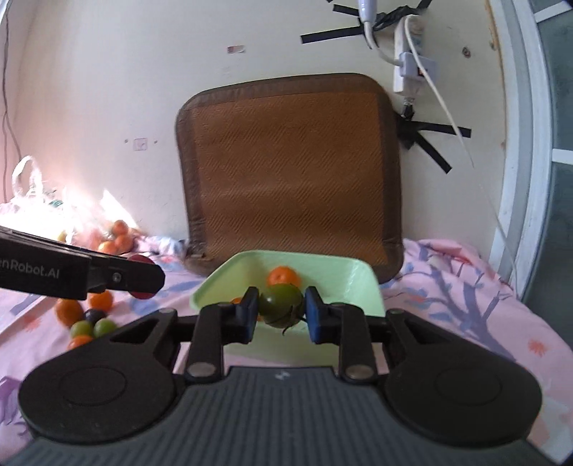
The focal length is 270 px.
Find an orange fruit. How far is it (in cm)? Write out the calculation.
Position in the image: (283, 274)
Edges: (267, 275), (299, 277)
Size in the image = sqrt((299 - 267)**2 + (277 - 275)**2) = 32 px
Actual size ~ 4.0 cm
Distance from the camera = focal length * actual size / size in the image = 270 * 4.0 / 32 = 33.8 cm
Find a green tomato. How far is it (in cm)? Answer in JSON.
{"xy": [281, 301], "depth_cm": 13.7}
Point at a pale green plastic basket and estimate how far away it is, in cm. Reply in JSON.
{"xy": [341, 279], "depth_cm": 33.4}
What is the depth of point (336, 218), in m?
0.45
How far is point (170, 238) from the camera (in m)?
0.52
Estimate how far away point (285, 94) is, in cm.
40.5
